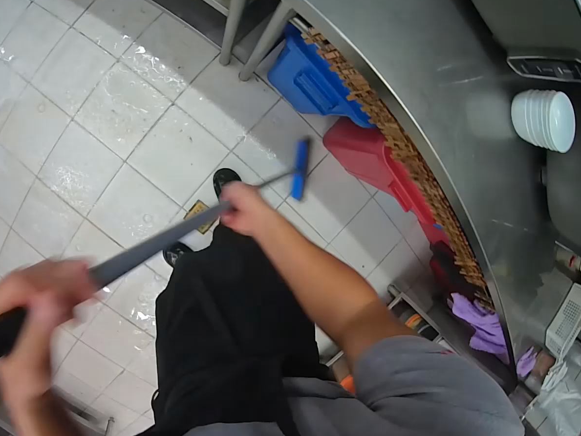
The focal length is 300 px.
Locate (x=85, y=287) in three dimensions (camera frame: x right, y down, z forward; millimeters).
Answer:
(-150, 51, 181)

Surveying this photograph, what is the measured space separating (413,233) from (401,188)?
2.624 feet

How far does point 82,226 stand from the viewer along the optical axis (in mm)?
1051

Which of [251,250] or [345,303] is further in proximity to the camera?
[251,250]

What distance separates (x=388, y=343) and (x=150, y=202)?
1081 mm

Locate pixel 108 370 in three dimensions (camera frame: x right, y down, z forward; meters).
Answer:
(-0.945, 0.827, 1.245)

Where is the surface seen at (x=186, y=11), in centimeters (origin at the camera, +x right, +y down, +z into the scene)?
(-30.4, -70.1, 78.6)

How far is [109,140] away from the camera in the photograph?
3.251 ft

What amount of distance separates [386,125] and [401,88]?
14.5 centimetres

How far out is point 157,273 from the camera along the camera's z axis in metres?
1.19

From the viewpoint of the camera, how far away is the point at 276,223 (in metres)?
0.48

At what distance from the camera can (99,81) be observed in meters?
0.91

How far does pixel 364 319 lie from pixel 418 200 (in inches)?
21.49

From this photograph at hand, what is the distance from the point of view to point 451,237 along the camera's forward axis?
674 millimetres

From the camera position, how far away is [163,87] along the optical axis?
100.5cm

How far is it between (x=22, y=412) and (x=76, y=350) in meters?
1.45

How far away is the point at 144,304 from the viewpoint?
3.965 feet

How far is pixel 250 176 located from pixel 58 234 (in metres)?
0.88

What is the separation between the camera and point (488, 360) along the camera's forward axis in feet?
3.39
